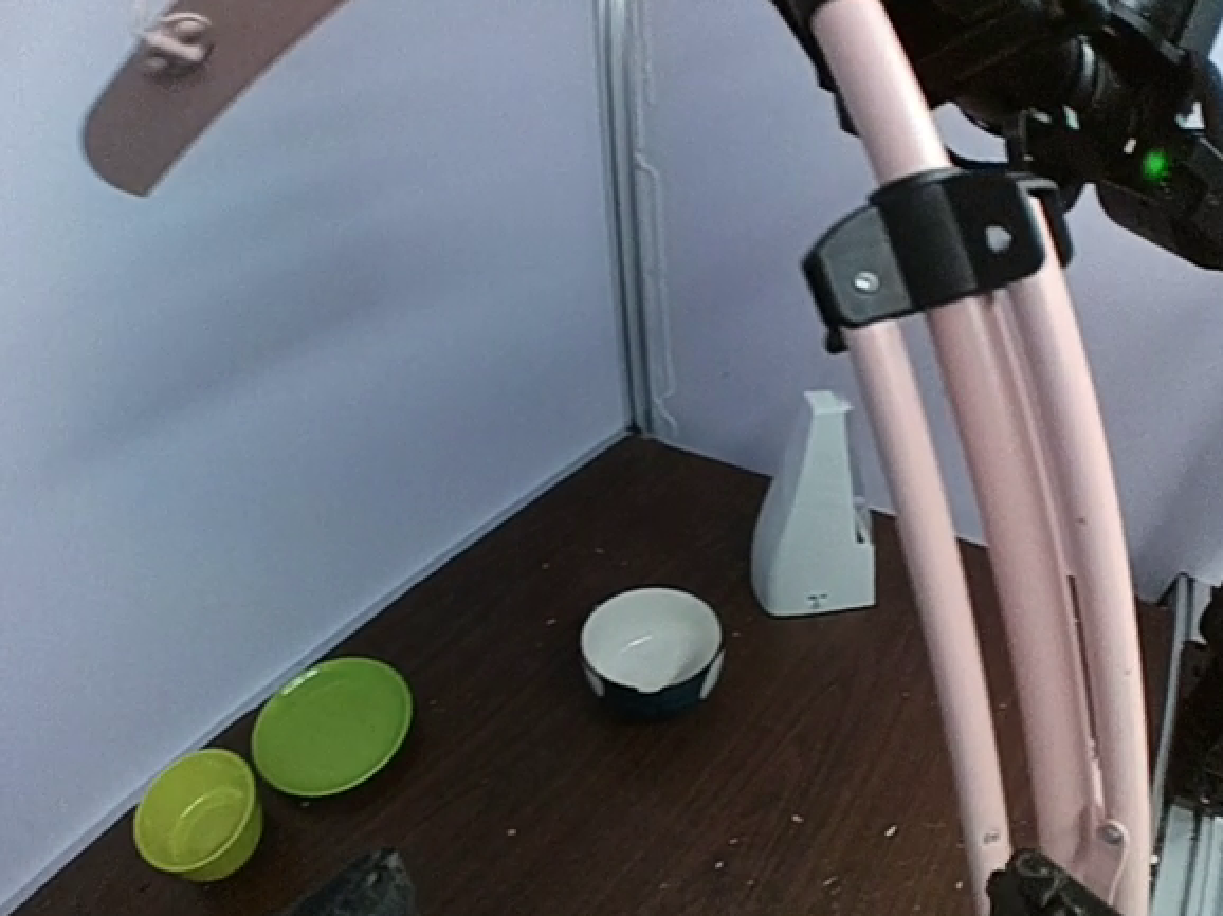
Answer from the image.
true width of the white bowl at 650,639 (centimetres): 11.0
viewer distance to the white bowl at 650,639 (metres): 0.600
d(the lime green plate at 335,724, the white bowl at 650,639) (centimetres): 28.7
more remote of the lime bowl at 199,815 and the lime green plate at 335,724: lime green plate
